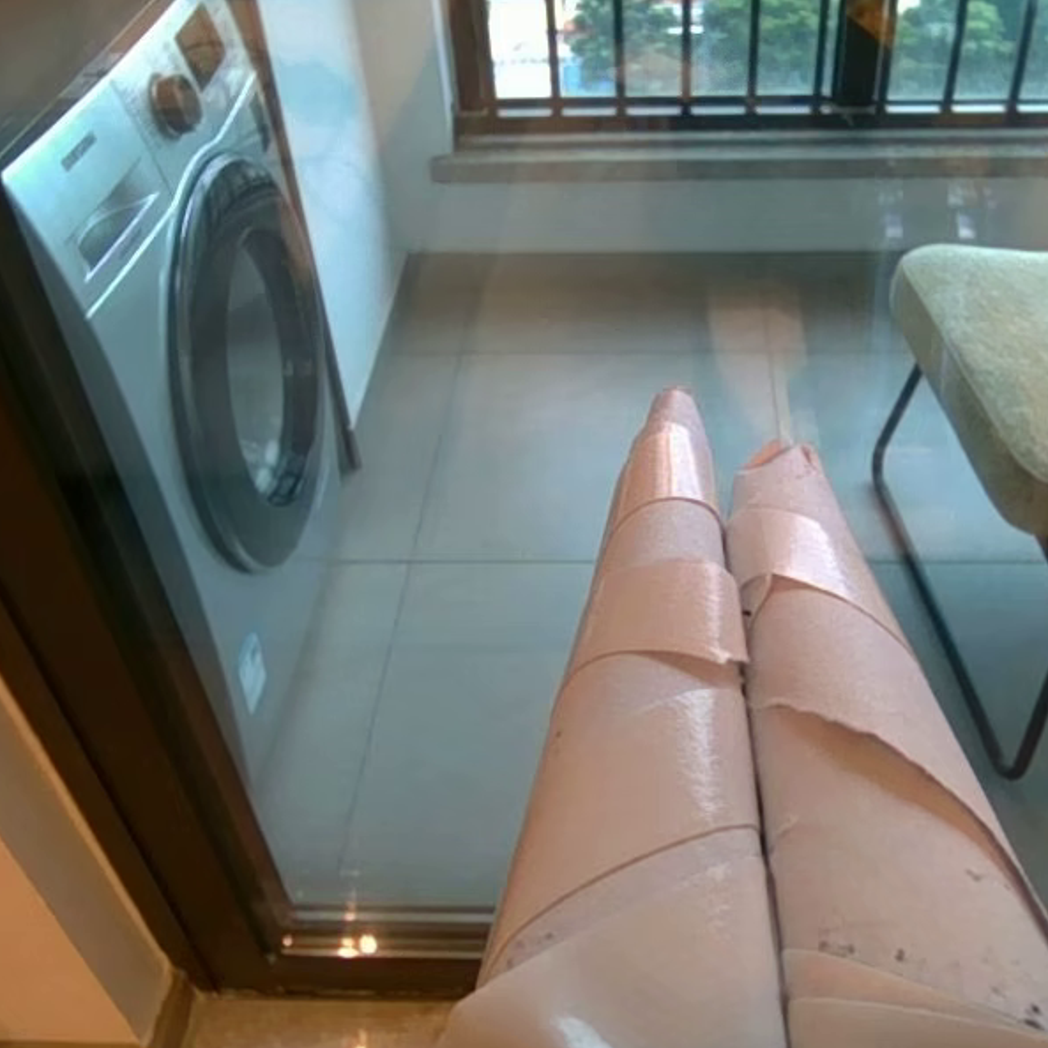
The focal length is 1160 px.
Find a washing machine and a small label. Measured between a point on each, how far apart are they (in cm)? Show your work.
Washing machine: at (152, 197), depth ≈ 72.8 cm
Small label: at (255, 656), depth ≈ 104.5 cm
Gap across the image ≈ 31.4 cm
Depth gap = 104.5 - 72.8 = 31.7 cm
Distance = √(gap across the image² + depth gap²) = √(31.4² + 31.7²) = 44.6 cm
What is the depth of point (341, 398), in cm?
84.0
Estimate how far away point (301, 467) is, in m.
0.888
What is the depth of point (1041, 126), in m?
0.662
